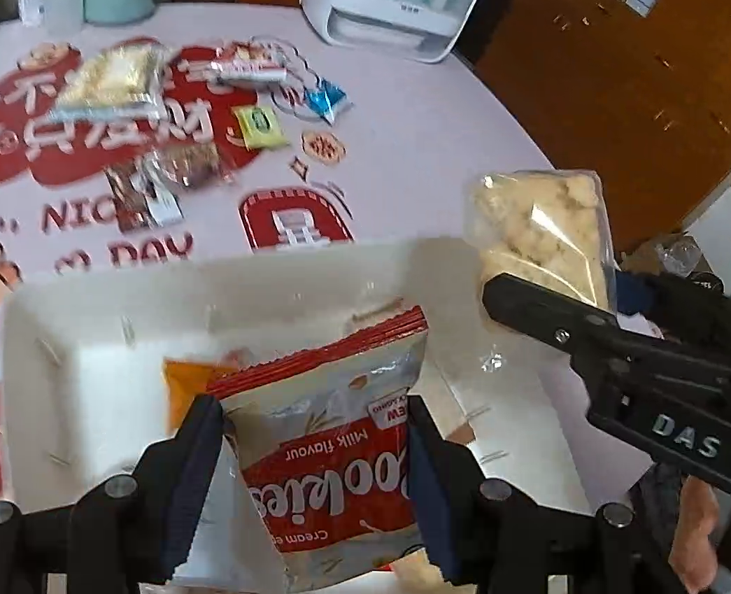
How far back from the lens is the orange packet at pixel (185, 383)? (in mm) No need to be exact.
225
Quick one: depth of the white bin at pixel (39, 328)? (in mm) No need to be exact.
202
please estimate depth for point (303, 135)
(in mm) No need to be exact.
450
